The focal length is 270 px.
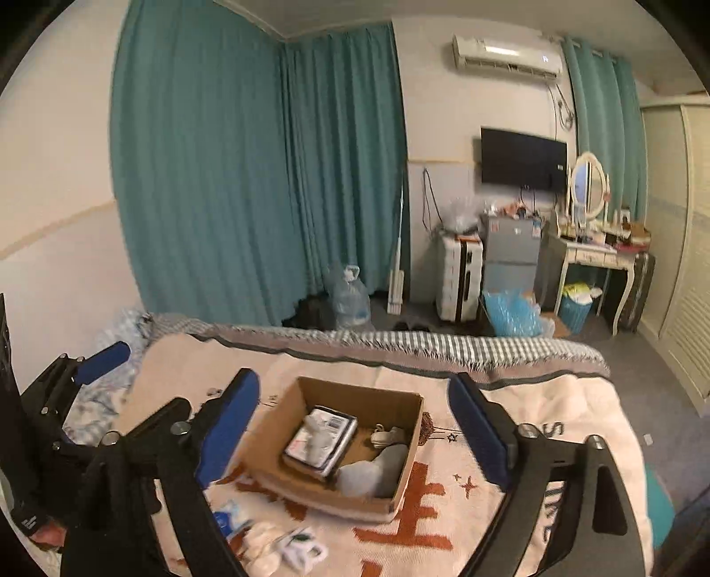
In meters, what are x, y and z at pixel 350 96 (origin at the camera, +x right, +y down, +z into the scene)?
(-0.027, -1.577, 1.722)

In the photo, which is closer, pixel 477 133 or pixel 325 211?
pixel 477 133

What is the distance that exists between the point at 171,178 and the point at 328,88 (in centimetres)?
153.3

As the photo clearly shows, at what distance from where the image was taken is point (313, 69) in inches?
65.14

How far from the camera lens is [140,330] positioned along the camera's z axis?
2.254 ft

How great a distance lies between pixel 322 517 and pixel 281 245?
1859 mm

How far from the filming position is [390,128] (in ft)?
5.964

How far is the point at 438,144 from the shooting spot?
5.697 feet

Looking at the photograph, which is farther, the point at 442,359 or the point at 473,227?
the point at 473,227

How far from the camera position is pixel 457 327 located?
1856 mm

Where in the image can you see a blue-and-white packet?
(231, 522)

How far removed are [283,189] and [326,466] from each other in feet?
6.576

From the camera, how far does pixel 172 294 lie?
105.3 centimetres

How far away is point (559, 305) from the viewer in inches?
62.09

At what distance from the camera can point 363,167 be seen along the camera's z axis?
1.965m

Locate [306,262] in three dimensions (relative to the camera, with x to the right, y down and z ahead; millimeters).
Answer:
(-417, -311, 2372)

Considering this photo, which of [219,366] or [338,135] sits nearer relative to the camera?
[219,366]

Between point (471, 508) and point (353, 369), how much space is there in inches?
14.90
